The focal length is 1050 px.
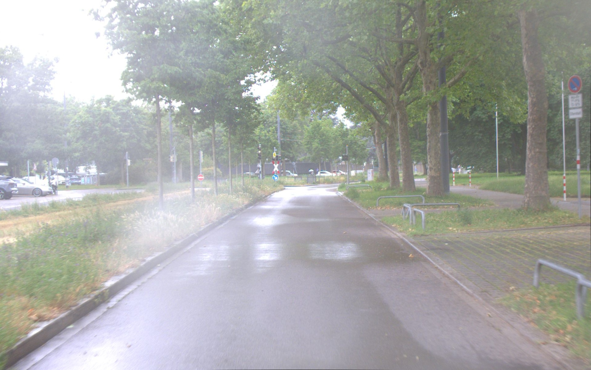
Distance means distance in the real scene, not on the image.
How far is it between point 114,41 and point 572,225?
1147 cm

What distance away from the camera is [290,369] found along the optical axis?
8120 millimetres

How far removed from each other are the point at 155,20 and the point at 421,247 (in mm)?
8419

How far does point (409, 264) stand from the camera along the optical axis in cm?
1647

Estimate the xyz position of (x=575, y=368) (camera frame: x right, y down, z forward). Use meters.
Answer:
(2.16, 1.42, 8.08)

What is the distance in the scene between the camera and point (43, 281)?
1120 cm

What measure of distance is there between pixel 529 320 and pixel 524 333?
65 centimetres

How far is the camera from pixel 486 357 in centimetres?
865

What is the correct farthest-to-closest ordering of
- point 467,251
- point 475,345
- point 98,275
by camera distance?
point 467,251
point 98,275
point 475,345

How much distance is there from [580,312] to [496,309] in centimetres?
111

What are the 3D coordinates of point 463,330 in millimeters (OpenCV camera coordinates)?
(1613, 1405, 10024)

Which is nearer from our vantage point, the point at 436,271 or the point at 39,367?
the point at 39,367

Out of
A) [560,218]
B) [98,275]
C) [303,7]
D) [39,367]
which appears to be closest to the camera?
[39,367]

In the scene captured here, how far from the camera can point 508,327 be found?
10.2 m

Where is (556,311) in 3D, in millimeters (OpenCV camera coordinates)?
(2595, 1277, 10410)

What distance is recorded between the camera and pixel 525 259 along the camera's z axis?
16.1 metres

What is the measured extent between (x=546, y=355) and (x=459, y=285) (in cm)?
485

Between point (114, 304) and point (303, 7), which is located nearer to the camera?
point (114, 304)

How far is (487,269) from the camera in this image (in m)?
15.0

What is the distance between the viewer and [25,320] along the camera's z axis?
29.4 ft

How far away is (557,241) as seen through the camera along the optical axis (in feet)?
63.2

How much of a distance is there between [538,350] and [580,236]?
12227 mm

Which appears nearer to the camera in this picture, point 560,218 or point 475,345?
point 475,345
